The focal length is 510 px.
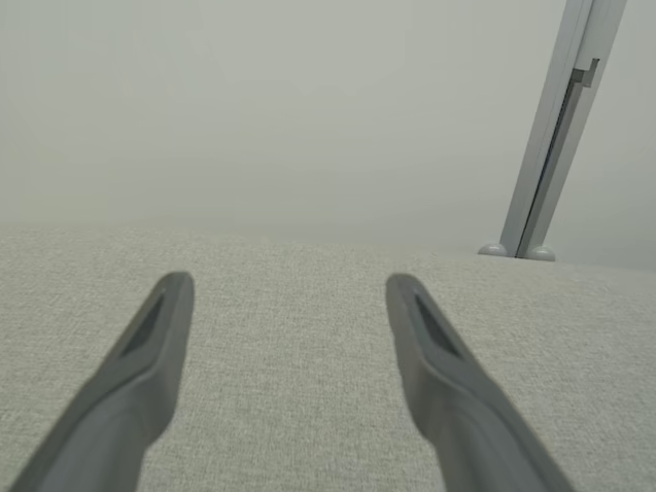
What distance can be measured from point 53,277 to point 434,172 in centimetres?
50.6

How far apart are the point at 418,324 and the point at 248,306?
25.9 cm

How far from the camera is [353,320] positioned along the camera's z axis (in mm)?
329

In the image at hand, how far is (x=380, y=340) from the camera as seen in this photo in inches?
12.27

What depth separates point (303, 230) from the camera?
75.1cm

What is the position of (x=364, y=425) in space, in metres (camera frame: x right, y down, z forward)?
(0.018, 0.089, 0.249)

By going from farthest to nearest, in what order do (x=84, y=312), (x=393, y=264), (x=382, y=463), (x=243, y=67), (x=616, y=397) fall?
(x=243, y=67) > (x=393, y=264) > (x=84, y=312) > (x=616, y=397) > (x=382, y=463)

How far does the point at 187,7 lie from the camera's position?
623 mm

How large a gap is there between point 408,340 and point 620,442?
0.737 ft

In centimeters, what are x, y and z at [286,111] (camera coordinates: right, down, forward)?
(-5.5, -18.0, 67.6)

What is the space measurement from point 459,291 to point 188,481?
0.783ft

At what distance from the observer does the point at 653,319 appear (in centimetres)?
36.1

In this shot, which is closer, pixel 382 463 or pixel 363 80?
pixel 382 463

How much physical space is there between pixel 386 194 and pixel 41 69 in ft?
1.657

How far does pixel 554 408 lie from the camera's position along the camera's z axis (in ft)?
0.884

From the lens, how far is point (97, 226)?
0.451m

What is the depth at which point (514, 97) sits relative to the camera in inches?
25.66

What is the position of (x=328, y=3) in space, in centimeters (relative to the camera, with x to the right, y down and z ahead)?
(0.0, -29.3, 61.3)

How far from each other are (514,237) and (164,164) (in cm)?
52.1

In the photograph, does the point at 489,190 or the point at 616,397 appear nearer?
the point at 616,397

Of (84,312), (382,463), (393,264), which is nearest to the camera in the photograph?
(382,463)

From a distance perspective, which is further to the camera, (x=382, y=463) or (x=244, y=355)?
(x=244, y=355)

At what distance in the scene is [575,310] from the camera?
36.5 cm
